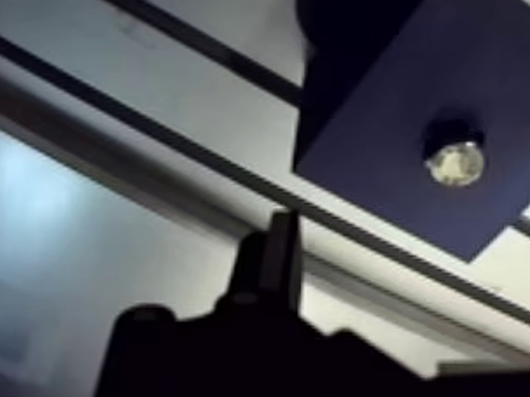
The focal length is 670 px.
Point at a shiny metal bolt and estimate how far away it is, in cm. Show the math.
Location: (453, 163)
Opposite edges: (432, 177), (482, 152)
Size in the image = √((482 - 432)² + (177 - 152)²) = 56 px
True size ≈ 1.7 cm
Distance from the camera = focal length · true size / size in the image = 670 · 1.7 / 56 = 20.3 cm
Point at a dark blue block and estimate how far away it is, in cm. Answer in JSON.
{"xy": [438, 51], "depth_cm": 19.0}
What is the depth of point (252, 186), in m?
0.31
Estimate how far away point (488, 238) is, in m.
0.23
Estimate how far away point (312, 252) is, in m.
0.33
